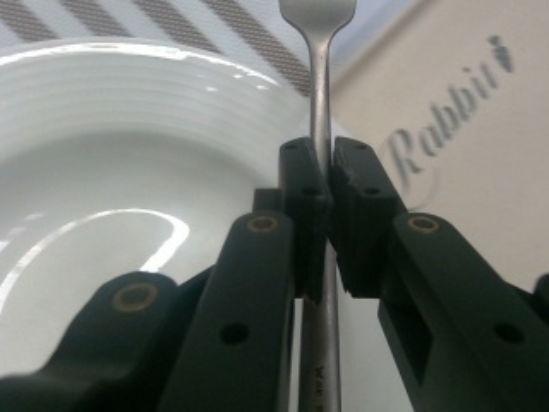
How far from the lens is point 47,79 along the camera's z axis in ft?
0.413

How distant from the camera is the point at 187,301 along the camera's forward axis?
0.068m

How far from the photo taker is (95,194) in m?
0.146

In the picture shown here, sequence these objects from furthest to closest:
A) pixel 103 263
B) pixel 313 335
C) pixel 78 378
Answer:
pixel 103 263 → pixel 313 335 → pixel 78 378

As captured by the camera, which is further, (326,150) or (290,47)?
(290,47)

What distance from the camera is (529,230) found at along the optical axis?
0.542 feet

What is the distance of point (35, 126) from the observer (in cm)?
12.9

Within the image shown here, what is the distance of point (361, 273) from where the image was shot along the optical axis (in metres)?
0.085

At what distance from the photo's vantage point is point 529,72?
0.574 ft

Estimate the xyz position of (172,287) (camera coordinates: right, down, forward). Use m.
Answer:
(-0.018, 0.014, 0.066)

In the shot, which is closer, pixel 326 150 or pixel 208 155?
pixel 326 150

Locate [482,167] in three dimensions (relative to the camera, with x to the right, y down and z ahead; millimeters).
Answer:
(97, -18, 167)

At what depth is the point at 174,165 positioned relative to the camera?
14.2 centimetres

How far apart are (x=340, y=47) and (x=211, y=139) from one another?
0.081 meters

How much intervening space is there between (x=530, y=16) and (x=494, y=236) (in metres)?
0.114

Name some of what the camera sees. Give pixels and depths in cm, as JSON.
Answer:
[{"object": "fork", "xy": [323, 95], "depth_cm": 11.0}]

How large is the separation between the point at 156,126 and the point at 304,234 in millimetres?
77

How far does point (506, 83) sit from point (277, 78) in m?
0.112
